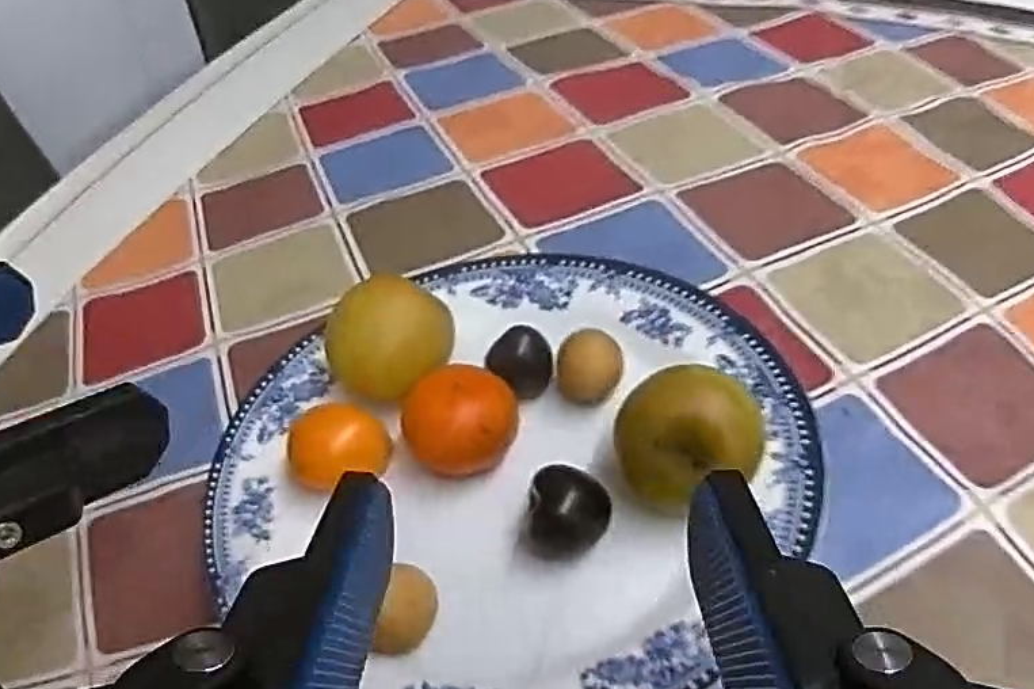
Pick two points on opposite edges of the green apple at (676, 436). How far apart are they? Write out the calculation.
Actual span ≈ 4.7 cm
Opposite edges: (617, 462), (757, 402)
Span in the image = sqrt((757 - 617)^2 + (462 - 402)^2) = 152 px
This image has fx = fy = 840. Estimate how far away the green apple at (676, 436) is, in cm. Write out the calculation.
Depth = focal length * actual span / span in the image = 840 * 4.7 / 152 = 26.0 cm
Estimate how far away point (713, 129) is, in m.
0.460
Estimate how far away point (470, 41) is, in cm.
59.2
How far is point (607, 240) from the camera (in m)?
0.390
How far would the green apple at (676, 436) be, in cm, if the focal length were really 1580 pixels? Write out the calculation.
Depth = focal length * actual span / span in the image = 1580 * 4.7 / 152 = 48.9 cm
